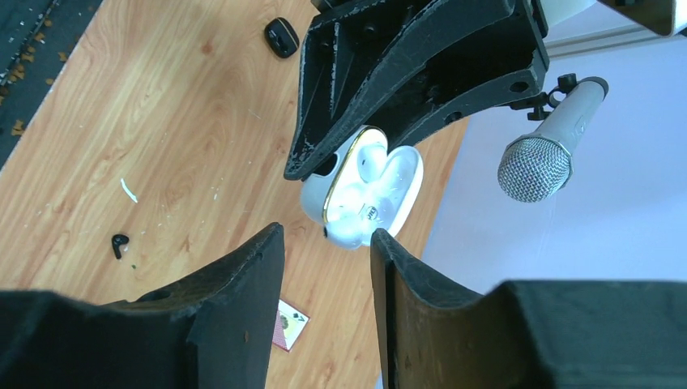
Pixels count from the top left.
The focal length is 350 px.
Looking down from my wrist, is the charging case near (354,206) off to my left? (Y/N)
N
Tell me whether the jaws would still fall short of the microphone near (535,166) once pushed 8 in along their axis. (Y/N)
N
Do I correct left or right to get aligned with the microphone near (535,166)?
Right, judging by the image.
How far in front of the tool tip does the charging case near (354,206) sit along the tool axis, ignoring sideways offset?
That'd be 0.017 m.
